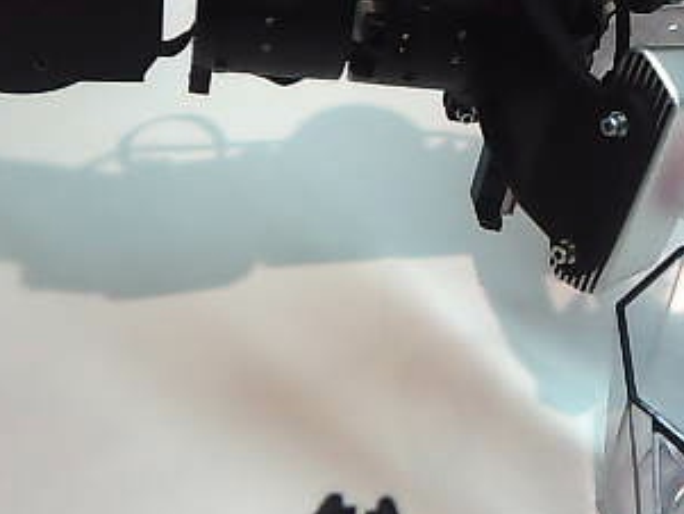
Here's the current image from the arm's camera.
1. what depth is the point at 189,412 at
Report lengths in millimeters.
Approx. 413 mm
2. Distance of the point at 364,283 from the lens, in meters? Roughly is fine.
Approx. 0.45 m
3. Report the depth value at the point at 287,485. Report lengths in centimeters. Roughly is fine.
Approx. 39 cm
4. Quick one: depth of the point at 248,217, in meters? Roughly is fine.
Approx. 0.47 m
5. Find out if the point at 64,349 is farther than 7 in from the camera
Yes
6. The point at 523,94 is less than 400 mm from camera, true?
Yes
